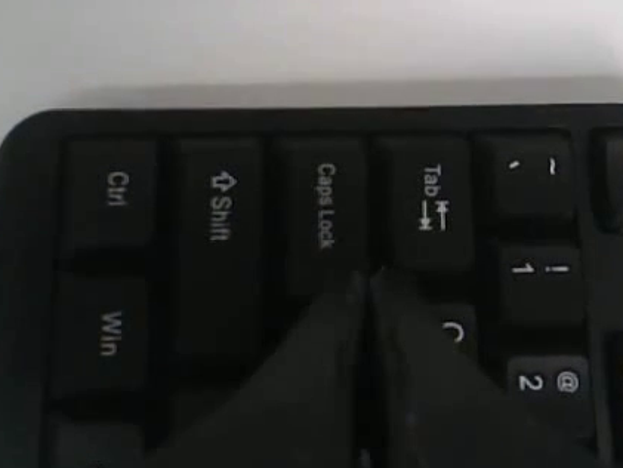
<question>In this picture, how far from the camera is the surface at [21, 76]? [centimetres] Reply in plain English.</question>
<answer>The surface at [21, 76] sits about 15.4 centimetres away.</answer>
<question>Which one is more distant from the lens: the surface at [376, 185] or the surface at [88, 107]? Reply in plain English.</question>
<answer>The surface at [88, 107].</answer>
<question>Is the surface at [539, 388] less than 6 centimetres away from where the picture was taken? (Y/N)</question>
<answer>N</answer>
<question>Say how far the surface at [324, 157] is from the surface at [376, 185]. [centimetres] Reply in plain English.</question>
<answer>Looks like 1.1 centimetres.</answer>
